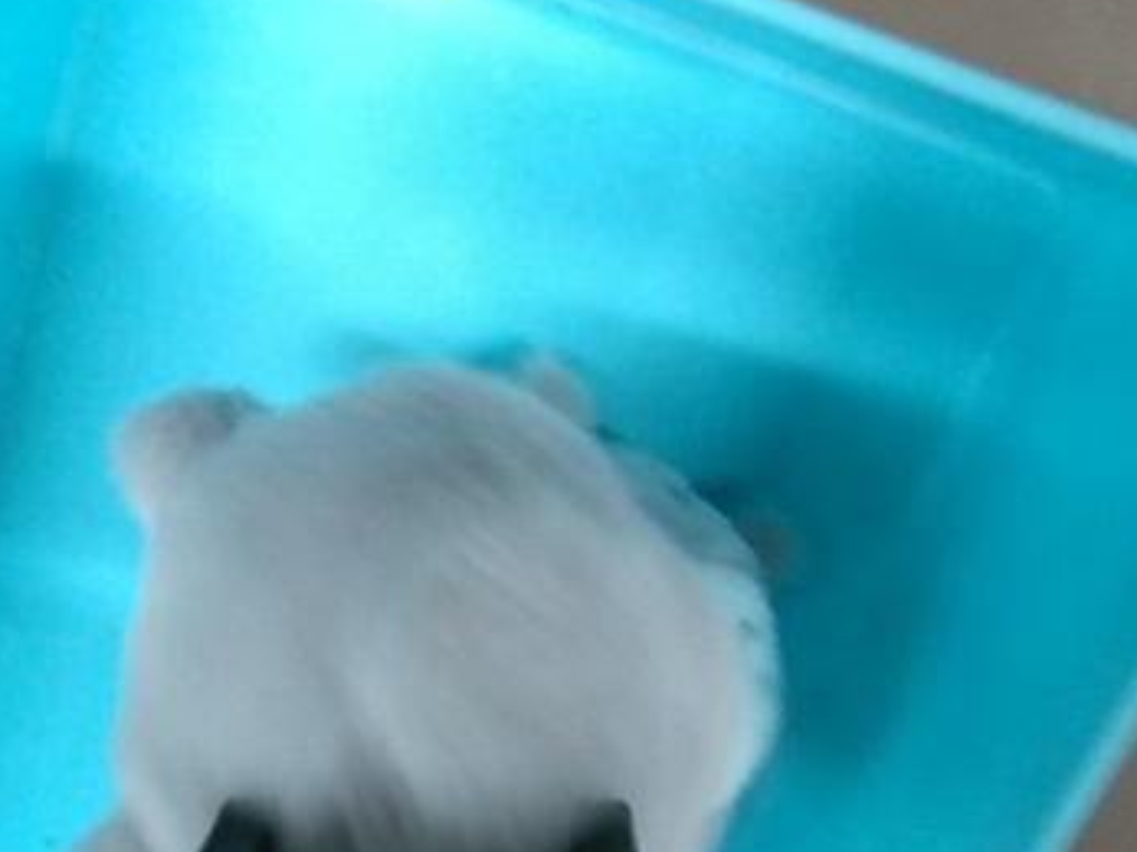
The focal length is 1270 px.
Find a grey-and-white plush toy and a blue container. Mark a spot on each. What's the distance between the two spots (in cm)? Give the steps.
Grey-and-white plush toy: at (443, 620), depth ~ 15.2 cm
Blue container: at (158, 80), depth ~ 28.8 cm
Offset in the image plane ~ 12.5 cm
Depth offset = 28.8 - 15.2 = 13.6 cm
Distance = sqrt(offset in the image plane**2 + depth offset**2) = sqrt(12.5**2 + 13.6**2) = 18.5 cm
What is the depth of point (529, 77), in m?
0.283
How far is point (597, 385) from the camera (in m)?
0.305
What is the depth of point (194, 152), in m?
0.292
